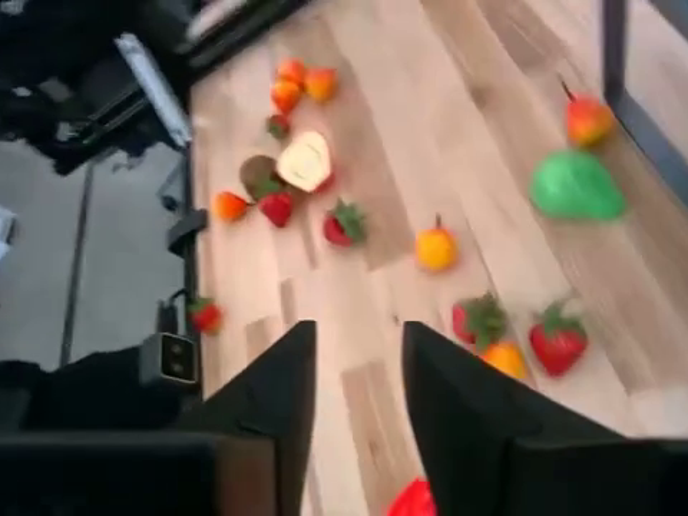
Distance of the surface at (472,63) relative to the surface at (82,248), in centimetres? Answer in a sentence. That's roughly 237cm.
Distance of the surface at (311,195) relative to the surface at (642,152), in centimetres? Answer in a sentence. That's roughly 27cm.
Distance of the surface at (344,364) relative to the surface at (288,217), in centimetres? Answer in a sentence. That's roughly 16cm.
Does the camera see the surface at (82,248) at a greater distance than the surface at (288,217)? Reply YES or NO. YES.
